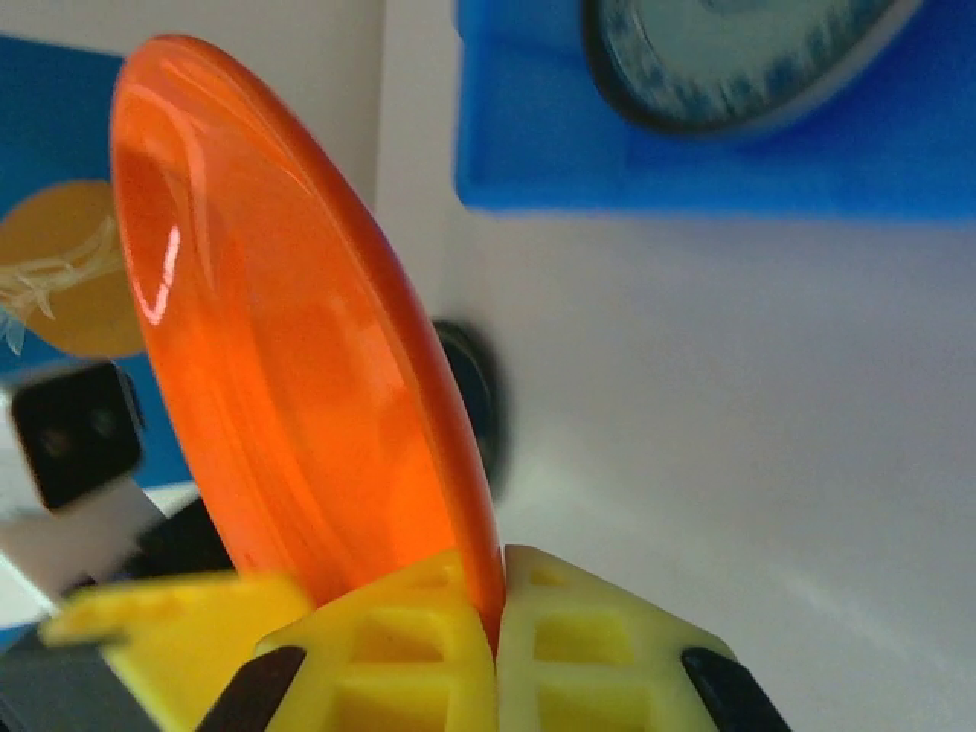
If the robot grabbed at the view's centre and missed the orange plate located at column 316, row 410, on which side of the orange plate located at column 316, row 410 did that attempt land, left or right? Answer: right
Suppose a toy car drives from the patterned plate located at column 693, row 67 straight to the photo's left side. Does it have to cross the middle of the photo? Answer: yes
